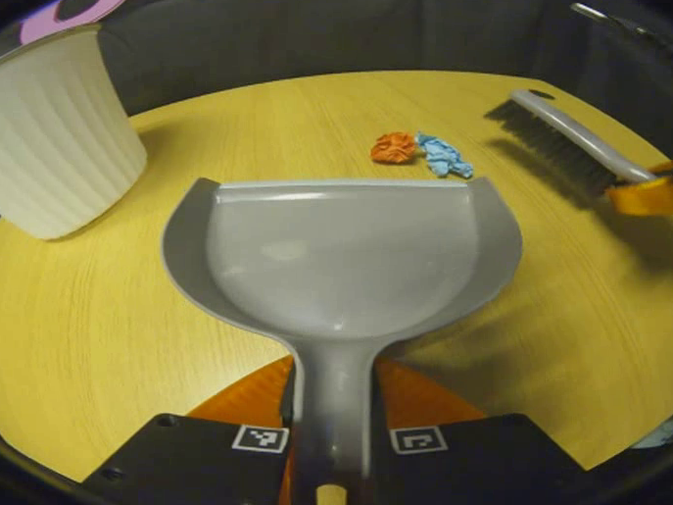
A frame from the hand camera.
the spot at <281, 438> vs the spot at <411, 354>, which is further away the spot at <411, 354>
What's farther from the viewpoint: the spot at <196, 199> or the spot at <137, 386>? the spot at <196, 199>
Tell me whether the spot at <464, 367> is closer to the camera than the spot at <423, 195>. yes
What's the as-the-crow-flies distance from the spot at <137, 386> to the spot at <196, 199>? 146 millimetres
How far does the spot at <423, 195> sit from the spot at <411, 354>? 121 millimetres
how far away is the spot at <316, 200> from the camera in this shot 211 millimetres
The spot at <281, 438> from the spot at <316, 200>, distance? 172 millimetres
